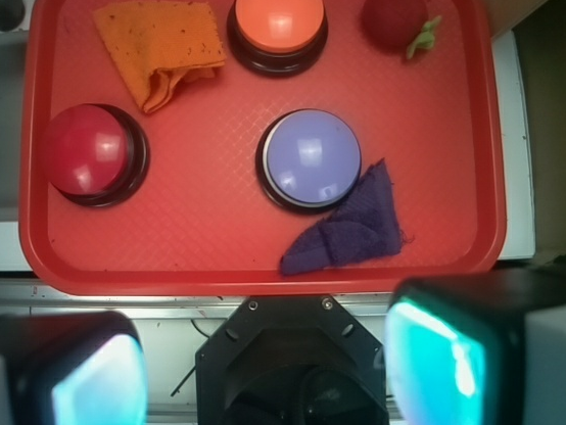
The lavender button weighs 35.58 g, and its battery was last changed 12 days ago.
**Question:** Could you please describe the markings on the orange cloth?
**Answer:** Small dark specks

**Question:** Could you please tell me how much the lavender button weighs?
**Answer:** The lavender button weighs 35.58 g.

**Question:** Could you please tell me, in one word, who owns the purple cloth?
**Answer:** Unknown

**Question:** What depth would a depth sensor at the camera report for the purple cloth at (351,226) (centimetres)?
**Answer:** 27.6

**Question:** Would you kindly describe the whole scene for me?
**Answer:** A red tray holds three domed buttons with dark bases, an orange cloth, a purple cloth and a round red object with a green top. Parts of a dark gripper, with glowing blue-green areas, are visible along the bottom of the view.

